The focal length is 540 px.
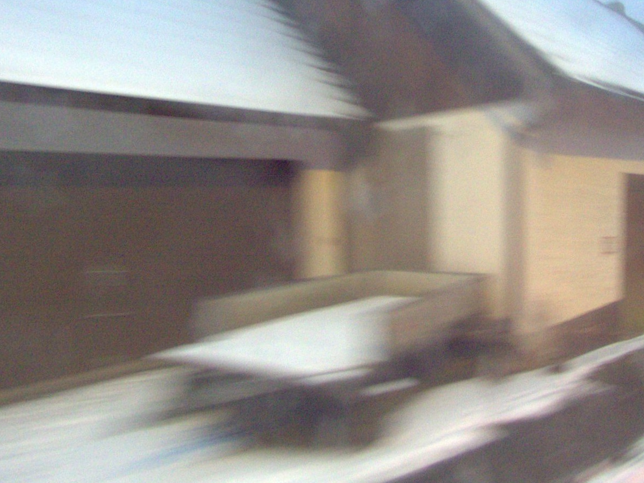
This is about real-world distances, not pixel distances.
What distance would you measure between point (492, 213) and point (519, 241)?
16.8 inches

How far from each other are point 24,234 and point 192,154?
71.8 inches

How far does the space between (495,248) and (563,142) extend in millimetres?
1335

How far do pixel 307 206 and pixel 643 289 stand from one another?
16.1 ft

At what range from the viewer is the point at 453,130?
19.8 feet

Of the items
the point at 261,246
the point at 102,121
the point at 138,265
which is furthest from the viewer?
the point at 261,246

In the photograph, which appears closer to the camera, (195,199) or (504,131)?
(504,131)

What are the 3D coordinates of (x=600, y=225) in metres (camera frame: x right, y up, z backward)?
(3.41, 0.19, -6.28)

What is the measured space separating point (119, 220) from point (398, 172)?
320 centimetres

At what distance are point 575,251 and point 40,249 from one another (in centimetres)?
553

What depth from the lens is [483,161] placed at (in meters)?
5.75

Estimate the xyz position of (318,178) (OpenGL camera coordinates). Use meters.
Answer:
(-0.03, 0.81, -7.23)

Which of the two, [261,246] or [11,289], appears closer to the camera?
[11,289]

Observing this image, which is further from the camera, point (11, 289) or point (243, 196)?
point (243, 196)

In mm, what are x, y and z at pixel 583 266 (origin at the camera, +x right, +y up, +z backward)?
(3042, -276, -5995)

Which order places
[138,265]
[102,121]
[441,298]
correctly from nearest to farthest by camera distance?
[441,298] < [102,121] < [138,265]

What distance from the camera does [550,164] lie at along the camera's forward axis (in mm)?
5429

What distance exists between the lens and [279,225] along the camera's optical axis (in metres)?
7.16

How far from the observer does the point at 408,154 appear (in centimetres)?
656

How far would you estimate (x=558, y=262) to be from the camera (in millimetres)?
5656

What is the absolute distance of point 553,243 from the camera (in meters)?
5.56

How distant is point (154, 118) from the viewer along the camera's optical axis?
229 inches

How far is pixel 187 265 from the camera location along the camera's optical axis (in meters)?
6.38
